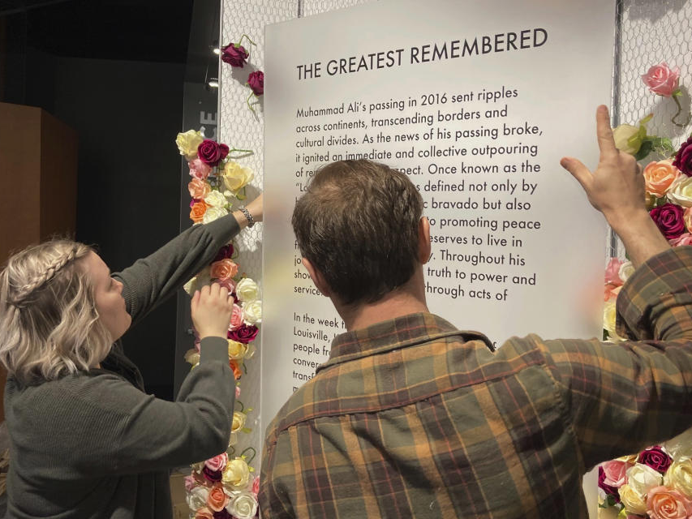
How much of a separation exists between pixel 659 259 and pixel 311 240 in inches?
20.8

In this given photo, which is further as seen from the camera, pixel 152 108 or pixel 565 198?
pixel 152 108

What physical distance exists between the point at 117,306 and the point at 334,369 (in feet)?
2.66

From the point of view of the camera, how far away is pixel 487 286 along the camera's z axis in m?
1.49

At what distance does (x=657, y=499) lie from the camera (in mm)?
1314

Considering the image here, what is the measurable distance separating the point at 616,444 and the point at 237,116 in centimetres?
177

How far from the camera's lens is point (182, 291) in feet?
12.5

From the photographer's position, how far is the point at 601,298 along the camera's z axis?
1.36 metres

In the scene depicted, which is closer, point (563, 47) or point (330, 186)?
point (330, 186)

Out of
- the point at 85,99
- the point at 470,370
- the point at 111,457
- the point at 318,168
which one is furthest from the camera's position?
the point at 85,99

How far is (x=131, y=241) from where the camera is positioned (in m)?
4.07

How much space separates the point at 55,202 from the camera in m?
3.74

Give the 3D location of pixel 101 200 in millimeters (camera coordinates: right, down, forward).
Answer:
(-1715, -413, 4067)

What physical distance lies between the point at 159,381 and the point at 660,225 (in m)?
3.66

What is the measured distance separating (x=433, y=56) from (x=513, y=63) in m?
0.22

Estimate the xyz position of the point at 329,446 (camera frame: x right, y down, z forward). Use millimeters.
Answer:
(-22, 253, 786)

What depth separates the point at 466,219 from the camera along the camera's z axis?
1514mm

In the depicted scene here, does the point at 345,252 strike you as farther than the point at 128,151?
No

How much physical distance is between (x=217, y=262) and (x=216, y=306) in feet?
1.52

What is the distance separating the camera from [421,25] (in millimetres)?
1563

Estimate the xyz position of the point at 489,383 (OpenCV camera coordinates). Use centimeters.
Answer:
(18, 16, 75)

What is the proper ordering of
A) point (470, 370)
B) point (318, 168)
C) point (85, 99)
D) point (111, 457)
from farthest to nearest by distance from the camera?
point (85, 99), point (318, 168), point (111, 457), point (470, 370)

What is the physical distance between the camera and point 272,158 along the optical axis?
1896 mm
